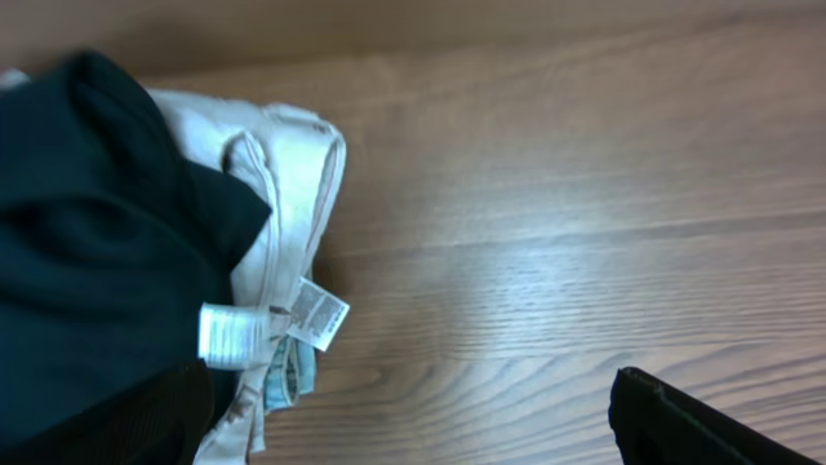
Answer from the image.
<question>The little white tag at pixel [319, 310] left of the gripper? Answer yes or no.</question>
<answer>Yes.</answer>
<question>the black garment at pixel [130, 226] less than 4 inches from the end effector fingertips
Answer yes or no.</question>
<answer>No.</answer>
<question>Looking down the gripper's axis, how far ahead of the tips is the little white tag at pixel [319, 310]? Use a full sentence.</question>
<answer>Projected onto the approach axis, the distance from the fingertips to the little white tag at pixel [319, 310] comes to 6.4 inches.</answer>
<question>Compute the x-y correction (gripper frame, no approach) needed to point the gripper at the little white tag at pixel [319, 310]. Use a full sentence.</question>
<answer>The in-plane displacement from the gripper axis to the little white tag at pixel [319, 310] amounts to 2.5 inches left and 4.0 inches down.</answer>
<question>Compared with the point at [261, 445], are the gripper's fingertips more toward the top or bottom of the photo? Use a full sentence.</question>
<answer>The gripper's fingertips are nearer the top of the photo than the point at [261, 445].</answer>
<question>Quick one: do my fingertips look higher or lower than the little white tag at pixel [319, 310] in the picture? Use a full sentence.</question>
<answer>The fingertips are lower in the picture.</answer>
